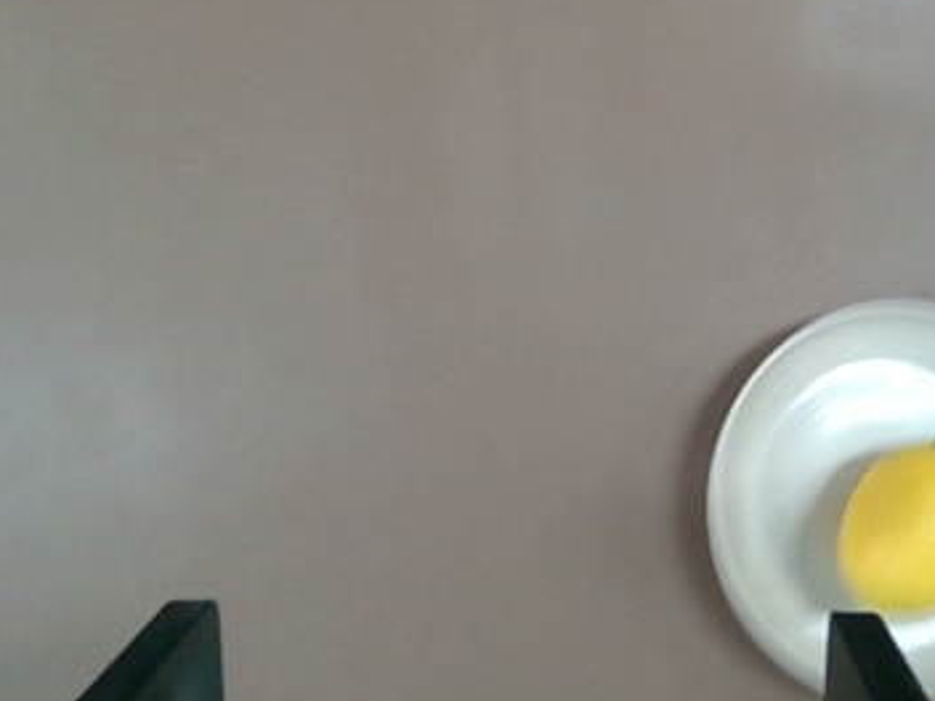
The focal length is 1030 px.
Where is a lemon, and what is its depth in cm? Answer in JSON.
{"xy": [915, 529], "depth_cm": 48.1}
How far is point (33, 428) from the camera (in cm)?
49.4
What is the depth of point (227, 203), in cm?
51.9
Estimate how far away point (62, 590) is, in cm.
48.5
